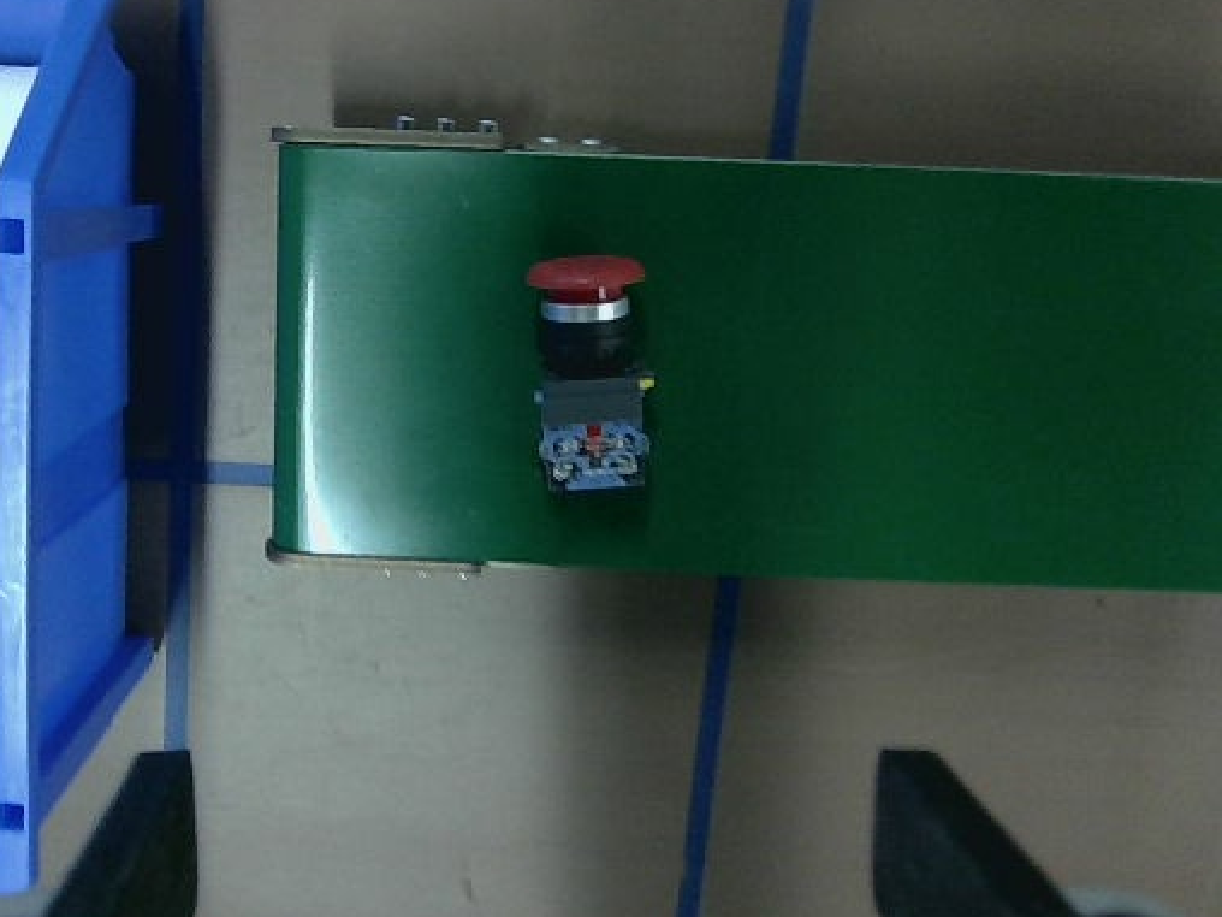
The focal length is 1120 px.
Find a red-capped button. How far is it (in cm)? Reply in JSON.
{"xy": [573, 277], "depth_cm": 38.7}
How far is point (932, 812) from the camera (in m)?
0.128
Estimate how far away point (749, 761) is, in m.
0.504
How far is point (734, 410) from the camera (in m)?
0.409
